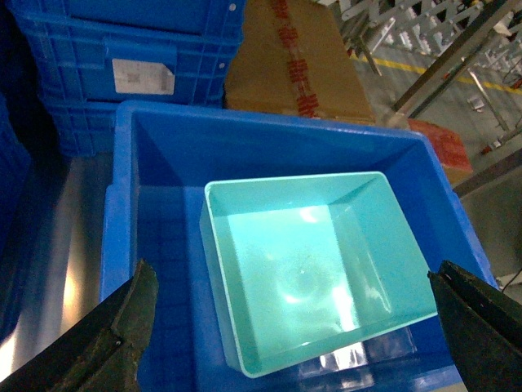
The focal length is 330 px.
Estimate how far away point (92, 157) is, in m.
0.659
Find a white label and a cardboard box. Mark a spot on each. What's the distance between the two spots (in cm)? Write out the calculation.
White label: pixel (134, 77), depth ≈ 53.5 cm
Cardboard box: pixel (259, 85), depth ≈ 73.1 cm
Difference in the image plane ≈ 20.5 cm
Depth difference = 73.1 − 53.5 = 19.6 cm
Distance = √(difference in the image plane² + depth difference²) = √(20.5² + 19.6²) = 28.4 cm
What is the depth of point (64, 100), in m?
0.538
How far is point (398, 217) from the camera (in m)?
0.544
